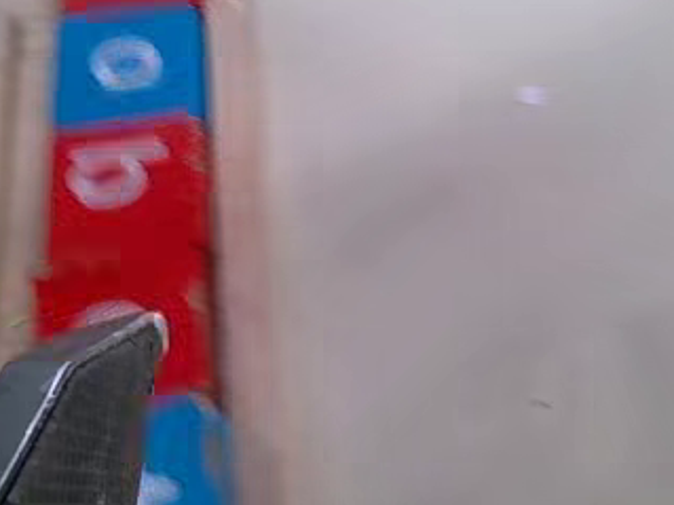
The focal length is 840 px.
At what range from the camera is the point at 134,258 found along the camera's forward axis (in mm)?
156

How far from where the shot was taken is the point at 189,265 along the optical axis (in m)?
0.155

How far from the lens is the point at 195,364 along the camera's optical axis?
0.145 meters

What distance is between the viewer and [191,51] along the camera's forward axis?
7.19 inches

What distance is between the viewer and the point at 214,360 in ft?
0.498

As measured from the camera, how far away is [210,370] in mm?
148

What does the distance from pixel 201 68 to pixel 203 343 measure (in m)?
0.065

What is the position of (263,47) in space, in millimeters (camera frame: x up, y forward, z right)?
(48, 196, -17)

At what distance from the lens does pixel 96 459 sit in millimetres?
78

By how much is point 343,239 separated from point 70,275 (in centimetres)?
5.4

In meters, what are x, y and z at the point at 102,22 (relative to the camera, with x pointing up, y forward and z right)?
(0.051, 0.187, -0.052)

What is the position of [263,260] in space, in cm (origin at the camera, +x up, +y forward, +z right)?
(-0.2, 16.6, -1.5)

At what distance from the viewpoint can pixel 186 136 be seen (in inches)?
6.69

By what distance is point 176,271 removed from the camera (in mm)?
154

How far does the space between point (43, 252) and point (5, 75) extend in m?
0.050
